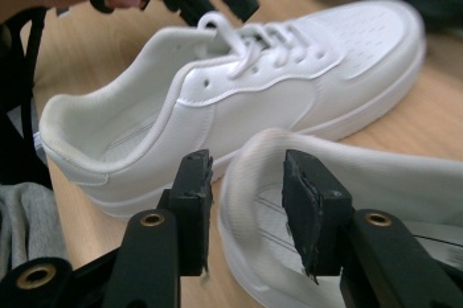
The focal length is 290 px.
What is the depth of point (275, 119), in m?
0.186
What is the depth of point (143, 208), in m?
0.204
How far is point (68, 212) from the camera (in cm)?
25.3
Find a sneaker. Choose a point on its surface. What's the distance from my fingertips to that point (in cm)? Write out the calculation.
Where the fingertips would meet: at (247, 175), depth ≈ 11.2 cm
Sneaker: at (310, 74), depth ≈ 17.7 cm
Forward = object depth − fingertip depth = 17.7 − 11.2 = 6.5 cm
Right of the fingertips ≈ 4.4 cm
Down from the fingertips ≈ -5.8 cm
Straight-line distance = √(forward² + right² + down²) = √(6.5² + 4.4² + (-5.8)²) = 9.8 cm
